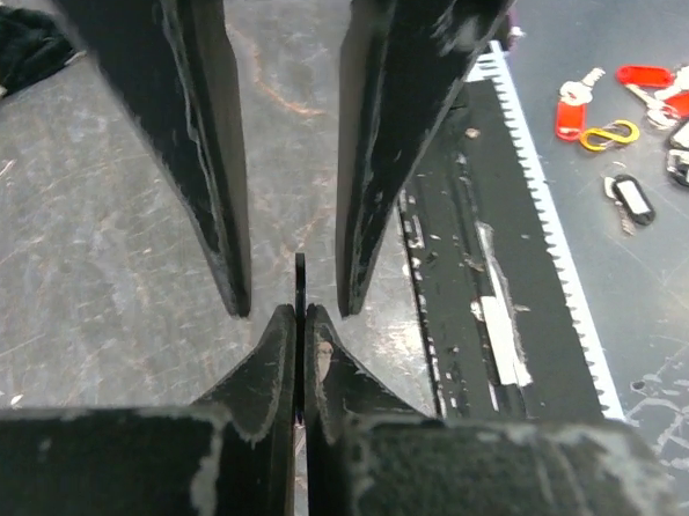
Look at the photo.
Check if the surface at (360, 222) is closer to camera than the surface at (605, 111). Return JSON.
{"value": true}

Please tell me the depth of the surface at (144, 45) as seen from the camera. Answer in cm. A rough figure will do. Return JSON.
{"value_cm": 7}

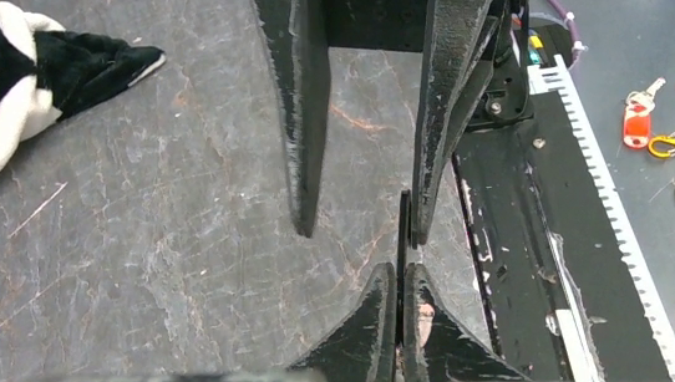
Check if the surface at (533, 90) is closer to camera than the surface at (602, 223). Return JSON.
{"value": false}

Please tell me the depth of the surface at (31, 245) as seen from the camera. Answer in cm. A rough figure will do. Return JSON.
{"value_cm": 52}

